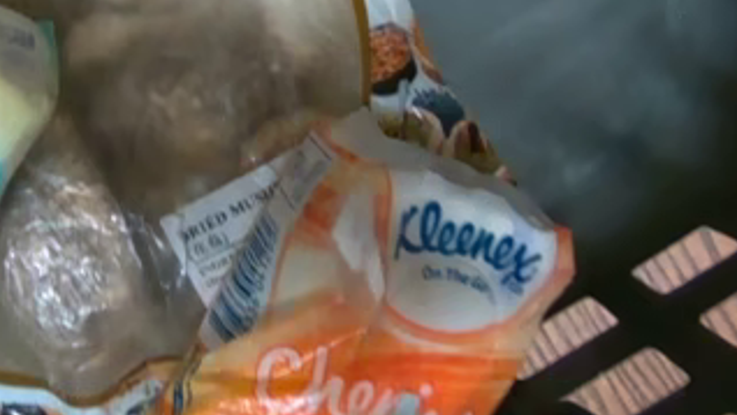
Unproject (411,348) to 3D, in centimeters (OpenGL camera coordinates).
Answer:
(0.6, -2.2, -12.5)

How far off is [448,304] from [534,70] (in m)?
0.08

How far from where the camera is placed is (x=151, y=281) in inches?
5.48

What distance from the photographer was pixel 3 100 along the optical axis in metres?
0.10

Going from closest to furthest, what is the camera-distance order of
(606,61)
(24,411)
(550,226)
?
1. (550,226)
2. (24,411)
3. (606,61)

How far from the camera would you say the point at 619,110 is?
7.61 inches

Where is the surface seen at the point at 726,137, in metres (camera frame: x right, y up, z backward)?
(0.082, 0.017, -0.194)

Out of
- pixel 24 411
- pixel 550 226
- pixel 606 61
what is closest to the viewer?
pixel 550 226

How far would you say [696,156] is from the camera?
0.20 meters

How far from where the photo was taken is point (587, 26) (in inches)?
7.34

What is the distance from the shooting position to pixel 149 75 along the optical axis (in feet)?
0.45

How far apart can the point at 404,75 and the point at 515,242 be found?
45 mm

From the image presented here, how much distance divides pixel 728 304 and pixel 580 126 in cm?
5.1

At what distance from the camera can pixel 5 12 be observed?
11.4 cm

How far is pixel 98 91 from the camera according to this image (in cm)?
13.4

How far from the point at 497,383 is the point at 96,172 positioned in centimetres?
8.0

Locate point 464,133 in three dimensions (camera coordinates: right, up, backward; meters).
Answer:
(0.018, 0.015, -0.157)

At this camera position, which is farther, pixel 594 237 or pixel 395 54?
pixel 594 237

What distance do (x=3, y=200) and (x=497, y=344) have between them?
90 millimetres

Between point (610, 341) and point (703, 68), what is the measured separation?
0.07 m

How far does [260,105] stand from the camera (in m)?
0.14

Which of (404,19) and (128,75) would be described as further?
(404,19)

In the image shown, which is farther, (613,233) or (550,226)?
(613,233)
